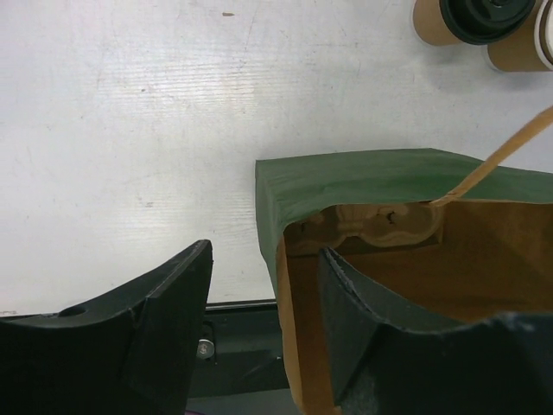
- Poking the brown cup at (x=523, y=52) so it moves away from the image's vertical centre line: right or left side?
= left
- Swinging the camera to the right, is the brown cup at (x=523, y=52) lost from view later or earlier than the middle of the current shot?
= later
